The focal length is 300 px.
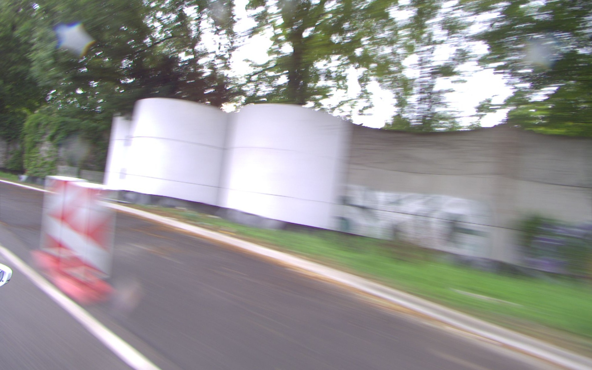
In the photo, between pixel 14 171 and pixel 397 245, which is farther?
pixel 14 171

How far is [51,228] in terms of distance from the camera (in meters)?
6.58

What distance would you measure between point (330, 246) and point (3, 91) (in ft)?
87.8

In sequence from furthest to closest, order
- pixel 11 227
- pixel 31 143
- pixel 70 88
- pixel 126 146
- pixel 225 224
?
1. pixel 31 143
2. pixel 70 88
3. pixel 126 146
4. pixel 225 224
5. pixel 11 227

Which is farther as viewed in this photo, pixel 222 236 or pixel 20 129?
pixel 20 129

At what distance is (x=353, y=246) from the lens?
775 centimetres

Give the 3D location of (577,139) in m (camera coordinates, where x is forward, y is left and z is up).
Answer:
(9.37, -8.62, 1.60)

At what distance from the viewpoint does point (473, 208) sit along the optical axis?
31.8 ft

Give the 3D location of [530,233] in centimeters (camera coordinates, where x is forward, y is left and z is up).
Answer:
(932, -714, -118)

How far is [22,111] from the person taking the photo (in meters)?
25.6

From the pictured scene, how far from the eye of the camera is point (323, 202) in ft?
34.8

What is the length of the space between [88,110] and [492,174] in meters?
25.6

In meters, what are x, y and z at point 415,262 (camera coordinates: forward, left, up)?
(6.67, -2.58, -1.47)

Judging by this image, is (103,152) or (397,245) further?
(103,152)

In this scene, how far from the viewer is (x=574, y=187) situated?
9290 mm

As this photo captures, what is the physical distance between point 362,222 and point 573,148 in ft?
22.4

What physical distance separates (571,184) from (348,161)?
6.85 metres

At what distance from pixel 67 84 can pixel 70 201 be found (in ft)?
46.2

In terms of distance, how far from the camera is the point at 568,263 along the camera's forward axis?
9181 mm

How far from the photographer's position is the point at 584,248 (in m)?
9.07

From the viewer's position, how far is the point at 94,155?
19345mm

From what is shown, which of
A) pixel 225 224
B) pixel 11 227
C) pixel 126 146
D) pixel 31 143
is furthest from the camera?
pixel 31 143

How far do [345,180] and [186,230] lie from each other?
5.72m
